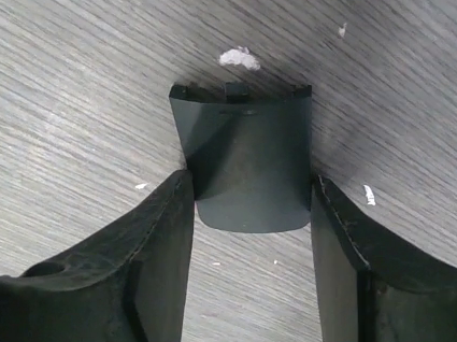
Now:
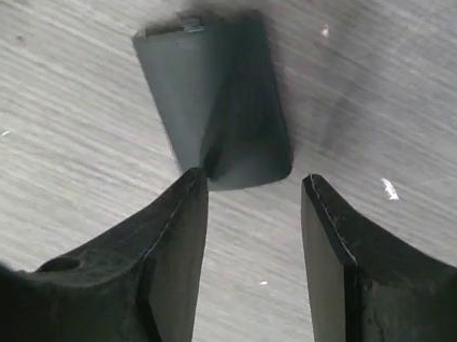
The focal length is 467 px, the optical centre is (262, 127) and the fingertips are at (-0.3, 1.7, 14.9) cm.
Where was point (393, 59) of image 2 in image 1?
[409, 72]
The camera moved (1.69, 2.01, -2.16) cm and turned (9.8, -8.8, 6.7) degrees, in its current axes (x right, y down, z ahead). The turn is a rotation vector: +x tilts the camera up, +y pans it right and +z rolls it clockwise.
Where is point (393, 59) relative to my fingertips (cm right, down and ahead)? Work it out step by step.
Match in image 1: (409, 72)
Lens distortion: small
Without the rotation = (409, 72) rotated by (-9.8, 8.8, -6.7) degrees = (487, 129)
Shift in x = 487 - 393 = 94 px
Pixels from centre = 487 - 262 = 225 px
Depth = (focal length * move right - pixels from centre * move ahead) / shift = (467 * 1.69 - 225 * (-2.16)) / 94 = (789.23 - (-486)) / 94 = 1275.23 / 94 = 13.6 cm
Right of the camera = (x - centre x) * depth / focal length = (393 - 262) * 13.6 / 467 = 3.8 cm
Down from the camera = (y - centre y) * depth / focal length = (59 - 127) * 13.6 / 467 = -2.0 cm
Offset = (right, down, depth) - fingertips = (3.8, -2.0, 13.6) - (-0.3, 1.7, 14.9) = (4.1, -3.7, -1.3) cm
If I closed now, would that point be between the fingertips? no
